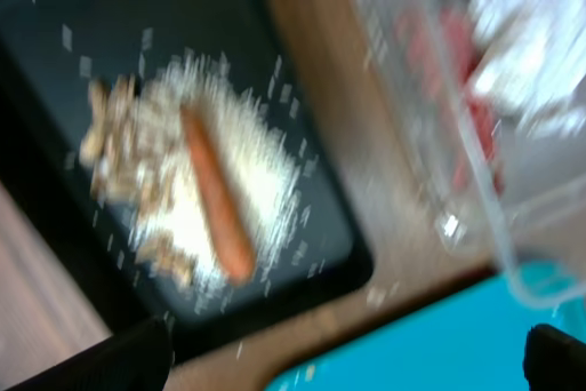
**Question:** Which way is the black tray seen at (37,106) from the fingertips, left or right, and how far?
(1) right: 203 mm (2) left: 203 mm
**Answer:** (2)

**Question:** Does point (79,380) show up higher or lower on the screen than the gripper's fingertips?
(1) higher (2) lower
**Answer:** (2)

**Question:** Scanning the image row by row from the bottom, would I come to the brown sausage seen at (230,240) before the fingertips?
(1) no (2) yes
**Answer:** (1)

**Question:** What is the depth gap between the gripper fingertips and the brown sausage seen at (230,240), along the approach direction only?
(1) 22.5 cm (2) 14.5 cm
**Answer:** (2)

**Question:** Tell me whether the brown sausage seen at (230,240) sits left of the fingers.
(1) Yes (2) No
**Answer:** (1)

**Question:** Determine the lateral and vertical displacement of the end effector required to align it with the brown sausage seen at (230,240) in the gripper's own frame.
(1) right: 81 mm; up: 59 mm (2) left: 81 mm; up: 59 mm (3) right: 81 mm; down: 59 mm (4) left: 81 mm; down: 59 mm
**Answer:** (4)

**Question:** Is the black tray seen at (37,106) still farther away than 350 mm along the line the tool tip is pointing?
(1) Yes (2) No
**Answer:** (2)

